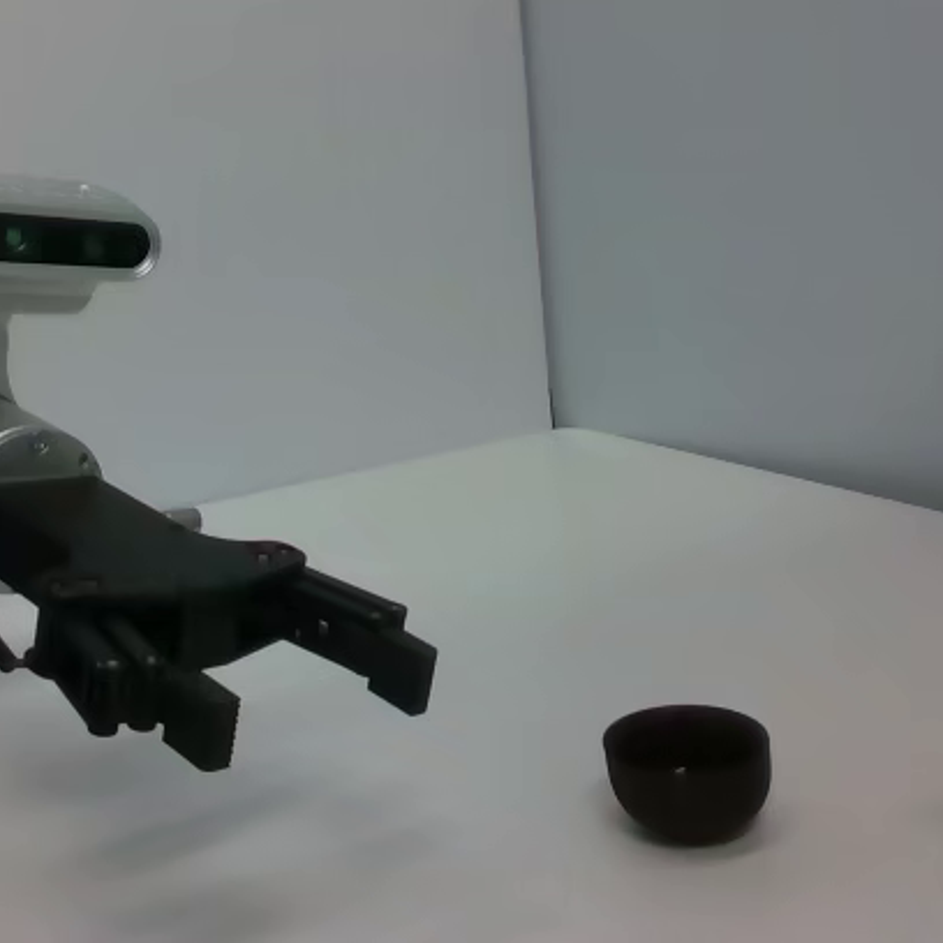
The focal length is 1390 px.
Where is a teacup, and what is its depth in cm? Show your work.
Location: (689, 770)
Endpoints: (609, 776), (770, 776)
Size in pixels = 770 - 609 = 161 px
Physical size ≈ 4.9 cm
Depth = focal length × physical size / size in pixels = 1390 × 4.9 / 161 = 42.3 cm
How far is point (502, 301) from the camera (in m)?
1.031
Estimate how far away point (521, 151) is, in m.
1.019
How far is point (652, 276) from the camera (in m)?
0.939
